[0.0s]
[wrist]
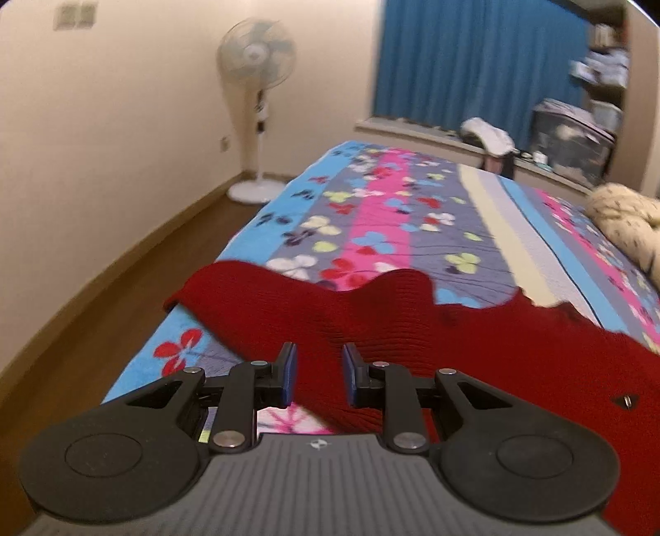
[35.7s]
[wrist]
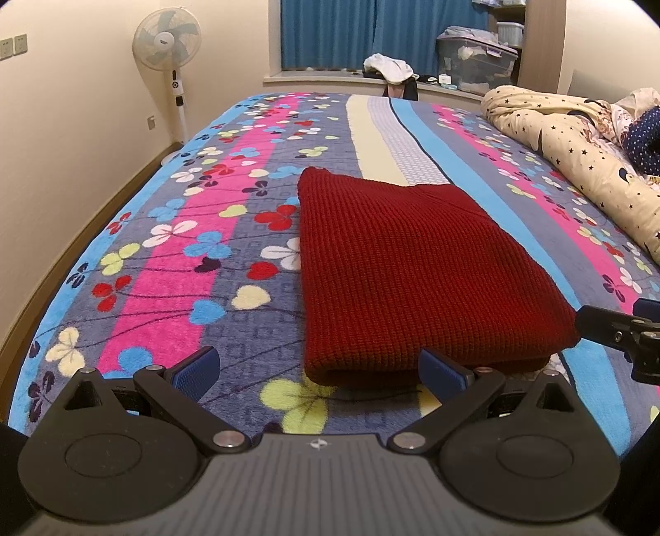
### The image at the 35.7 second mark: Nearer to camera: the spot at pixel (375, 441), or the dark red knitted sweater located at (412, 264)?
the spot at pixel (375, 441)

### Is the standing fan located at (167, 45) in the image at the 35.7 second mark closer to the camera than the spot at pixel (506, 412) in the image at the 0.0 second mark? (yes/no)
no

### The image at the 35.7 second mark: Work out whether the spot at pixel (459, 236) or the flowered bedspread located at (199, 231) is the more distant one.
the flowered bedspread located at (199, 231)

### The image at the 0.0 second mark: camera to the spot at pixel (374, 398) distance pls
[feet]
0.3 feet

